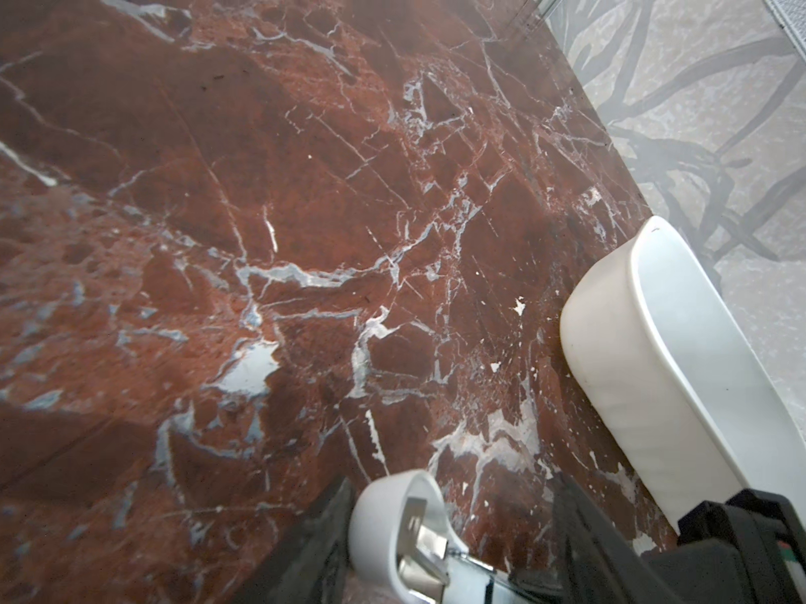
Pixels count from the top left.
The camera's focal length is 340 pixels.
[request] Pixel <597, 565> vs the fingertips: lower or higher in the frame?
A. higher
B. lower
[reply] B
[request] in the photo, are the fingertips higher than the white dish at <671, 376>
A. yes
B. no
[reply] B
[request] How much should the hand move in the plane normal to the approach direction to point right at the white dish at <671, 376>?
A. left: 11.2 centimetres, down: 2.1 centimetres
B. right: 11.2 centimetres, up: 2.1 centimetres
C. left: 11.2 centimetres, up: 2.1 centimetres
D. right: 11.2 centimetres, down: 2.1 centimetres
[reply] D
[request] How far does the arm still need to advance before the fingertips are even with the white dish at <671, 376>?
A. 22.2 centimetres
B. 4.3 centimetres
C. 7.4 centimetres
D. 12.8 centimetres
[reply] C
